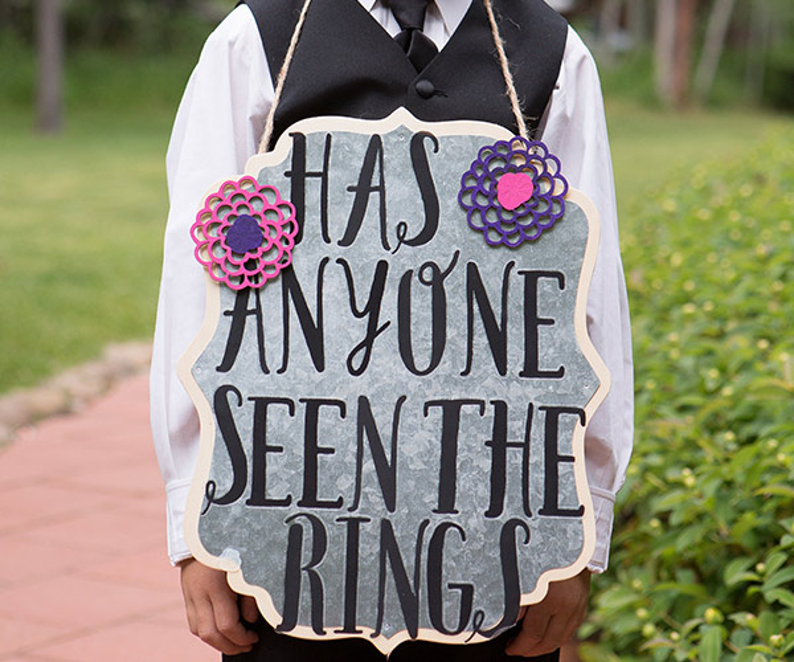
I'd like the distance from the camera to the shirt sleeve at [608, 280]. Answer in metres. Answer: 1.3 m
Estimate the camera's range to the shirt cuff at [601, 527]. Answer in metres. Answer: 1.3 m
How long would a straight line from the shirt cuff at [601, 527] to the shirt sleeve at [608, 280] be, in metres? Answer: 0.2 m
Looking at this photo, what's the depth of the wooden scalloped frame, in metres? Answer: 1.3 m
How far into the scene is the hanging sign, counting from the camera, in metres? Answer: 1.3 m
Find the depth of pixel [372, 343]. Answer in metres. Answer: 1.3 m
